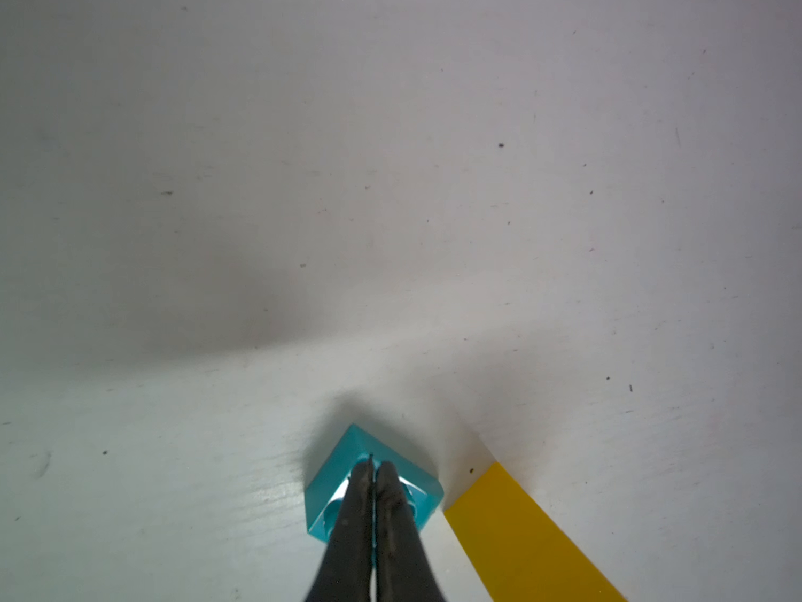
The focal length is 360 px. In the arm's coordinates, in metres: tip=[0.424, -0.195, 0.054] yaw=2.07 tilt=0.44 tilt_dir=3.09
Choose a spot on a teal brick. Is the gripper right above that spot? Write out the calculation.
Teal brick: pixel (331, 482)
Spot straight below the gripper: (349, 403)
Error right in the picture ≈ -0.008 m
Error up in the picture ≈ -0.023 m
Picture right, in the arm's axes = (cos(yaw), sin(yaw)) = (cos(2.07), sin(2.07)) = (-0.479, 0.878)
Picture up, in the arm's axes = (-sin(yaw), cos(yaw)) = (-0.878, -0.479)
Move = error right · picture right + error up · picture up = -0.008 · (-0.479, 0.878) + (-0.023) · (-0.878, -0.479) = (0.024, 0.004) m
Target = tip + move = (0.424, -0.195) + (0.024, 0.004) = (0.448, -0.191) m
Length of the move = √(0.024² + 0.004²) = 0.024 m
Lined up (within 0.02 m)? 0.024 ≥ 0.02, so no
